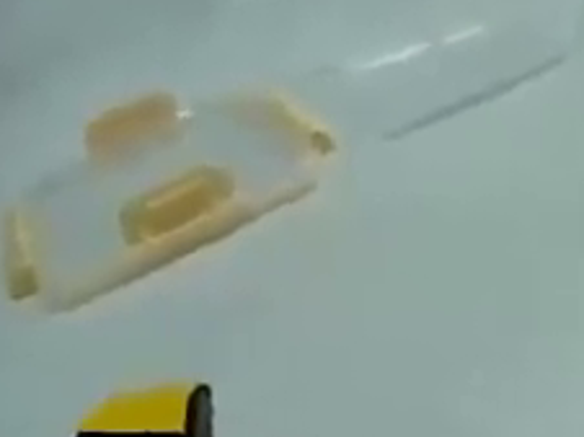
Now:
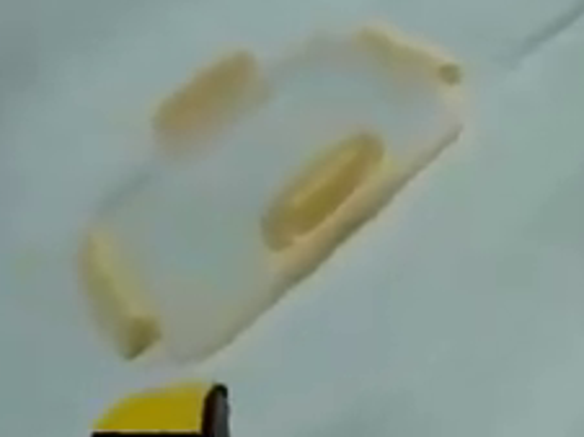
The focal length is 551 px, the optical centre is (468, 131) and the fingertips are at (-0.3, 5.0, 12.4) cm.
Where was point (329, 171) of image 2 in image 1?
[179, 190]
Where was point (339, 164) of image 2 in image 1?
[189, 186]
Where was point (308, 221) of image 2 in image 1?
[159, 226]
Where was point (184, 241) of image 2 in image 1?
[79, 227]
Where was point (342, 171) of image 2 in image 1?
[190, 193]
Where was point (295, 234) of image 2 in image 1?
[148, 233]
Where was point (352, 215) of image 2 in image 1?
[203, 233]
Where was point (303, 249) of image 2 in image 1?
[154, 247]
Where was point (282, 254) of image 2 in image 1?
[136, 247]
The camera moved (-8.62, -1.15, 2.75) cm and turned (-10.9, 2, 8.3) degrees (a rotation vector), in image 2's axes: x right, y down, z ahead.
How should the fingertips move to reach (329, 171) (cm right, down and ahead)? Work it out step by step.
Same point in image 1: (179, 190)
Lens distortion: too large to triangulate
Depth by eye: about 19.6 cm
Right of the camera: about -5.1 cm
Down from the camera: about 1.5 cm
Offset = (right, down, depth) - fingertips = (-5.1, 1.5, 19.6) - (-0.3, 5.0, 12.4) = (-4.8, -3.5, 7.2) cm
Would closing now pinch that exact spot? no
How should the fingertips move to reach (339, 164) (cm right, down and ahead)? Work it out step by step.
Same point in image 1: (189, 186)
Lens distortion: too large to triangulate
Depth by eye: about 19.9 cm
Right of the camera = (x - centre x) * depth / focal length = (339 - 468) * 19.9 / 551 = -4.7 cm
Down from the camera = (y - centre y) * depth / focal length = (164 - 131) * 19.9 / 551 = 1.2 cm
Offset = (right, down, depth) - fingertips = (-4.7, 1.2, 19.9) - (-0.3, 5.0, 12.4) = (-4.4, -3.8, 7.5) cm
Would closing now pinch that exact spot? no
